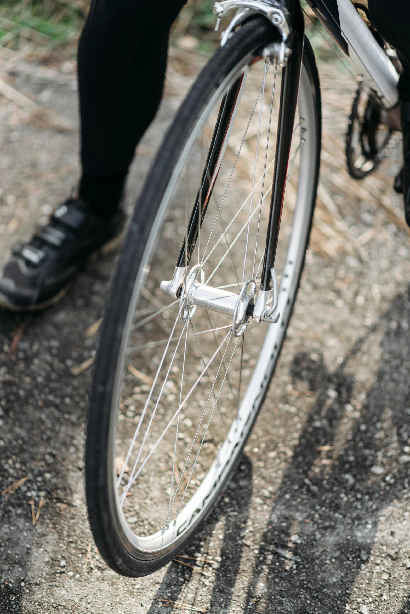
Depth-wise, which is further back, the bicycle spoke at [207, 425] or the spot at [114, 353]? the bicycle spoke at [207, 425]
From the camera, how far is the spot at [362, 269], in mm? roughly 1298 mm
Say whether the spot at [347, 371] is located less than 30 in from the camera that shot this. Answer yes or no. no
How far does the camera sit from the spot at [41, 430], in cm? roughly 104.7 cm
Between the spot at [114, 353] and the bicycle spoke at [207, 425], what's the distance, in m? roughly 0.284 m
